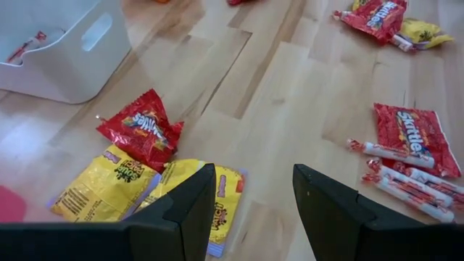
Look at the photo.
Question: how far is the hand from the yellow packet @ (x=100, y=199) at the finger tips
Answer: Roughly 154 millimetres.

Question: how far is the hand from the white bin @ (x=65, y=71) at the finger tips
Answer: Roughly 230 millimetres.

Question: how far is the hand from the red candy packet @ (x=139, y=130) at the finger tips
Answer: Roughly 165 millimetres.

